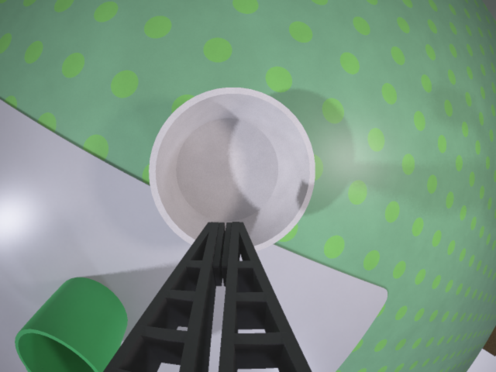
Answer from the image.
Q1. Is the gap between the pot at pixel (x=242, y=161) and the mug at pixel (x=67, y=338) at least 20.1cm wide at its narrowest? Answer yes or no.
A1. no

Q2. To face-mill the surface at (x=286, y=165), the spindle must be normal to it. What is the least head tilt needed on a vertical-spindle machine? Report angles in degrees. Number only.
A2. 75

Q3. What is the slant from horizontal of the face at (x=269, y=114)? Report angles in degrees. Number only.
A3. 77

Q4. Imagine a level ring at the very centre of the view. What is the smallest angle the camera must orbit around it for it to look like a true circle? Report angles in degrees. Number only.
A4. 13

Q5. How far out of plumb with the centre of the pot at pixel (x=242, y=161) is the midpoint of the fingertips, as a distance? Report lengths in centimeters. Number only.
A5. 2.6

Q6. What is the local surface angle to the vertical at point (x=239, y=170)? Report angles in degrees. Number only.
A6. 90

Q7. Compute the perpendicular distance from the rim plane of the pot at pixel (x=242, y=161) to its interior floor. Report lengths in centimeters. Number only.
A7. 3.6

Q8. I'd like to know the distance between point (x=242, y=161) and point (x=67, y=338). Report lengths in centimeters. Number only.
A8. 16.9

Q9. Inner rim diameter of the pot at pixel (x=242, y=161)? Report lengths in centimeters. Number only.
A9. 9.3

